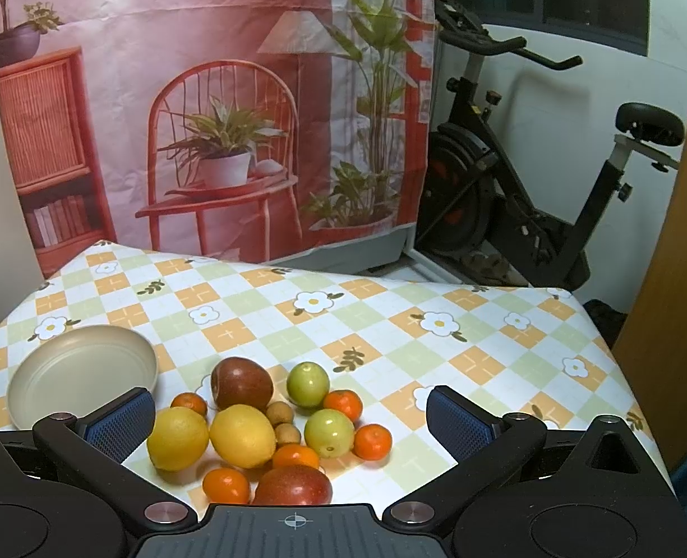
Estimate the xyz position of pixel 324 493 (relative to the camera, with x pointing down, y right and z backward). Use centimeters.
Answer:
(16.5, -1.1, -29.3)

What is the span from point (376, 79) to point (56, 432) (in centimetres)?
128.3

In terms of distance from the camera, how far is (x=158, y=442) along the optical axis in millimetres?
326

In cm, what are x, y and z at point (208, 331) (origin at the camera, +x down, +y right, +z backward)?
(7.0, -17.9, -53.4)

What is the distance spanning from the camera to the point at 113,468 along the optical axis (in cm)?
6.3

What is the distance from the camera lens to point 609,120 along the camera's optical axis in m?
1.13

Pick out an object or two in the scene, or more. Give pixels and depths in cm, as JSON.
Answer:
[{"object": "table", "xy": [450, 349], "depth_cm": 52.7}, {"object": "exercise bike", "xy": [521, 223], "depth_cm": 112.2}, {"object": "beige plate", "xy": [83, 377], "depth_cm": 42.8}]

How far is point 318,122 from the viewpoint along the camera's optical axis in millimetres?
1134

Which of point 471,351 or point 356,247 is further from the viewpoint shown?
point 356,247

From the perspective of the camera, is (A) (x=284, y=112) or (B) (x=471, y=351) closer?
(B) (x=471, y=351)

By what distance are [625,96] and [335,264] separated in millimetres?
1178

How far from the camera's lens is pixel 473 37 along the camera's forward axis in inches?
42.51

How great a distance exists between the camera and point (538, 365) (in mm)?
501

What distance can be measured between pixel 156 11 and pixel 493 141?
107.6cm

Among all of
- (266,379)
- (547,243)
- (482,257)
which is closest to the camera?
(266,379)

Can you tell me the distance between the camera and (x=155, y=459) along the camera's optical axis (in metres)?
0.33

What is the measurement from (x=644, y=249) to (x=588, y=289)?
29.4 cm

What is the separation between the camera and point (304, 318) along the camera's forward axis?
57.0 centimetres
